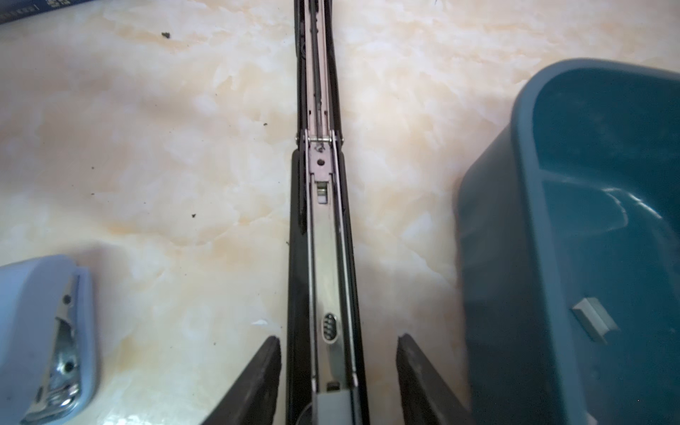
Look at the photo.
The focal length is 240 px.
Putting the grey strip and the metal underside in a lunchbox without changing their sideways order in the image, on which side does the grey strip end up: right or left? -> right
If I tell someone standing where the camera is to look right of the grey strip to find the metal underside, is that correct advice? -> no
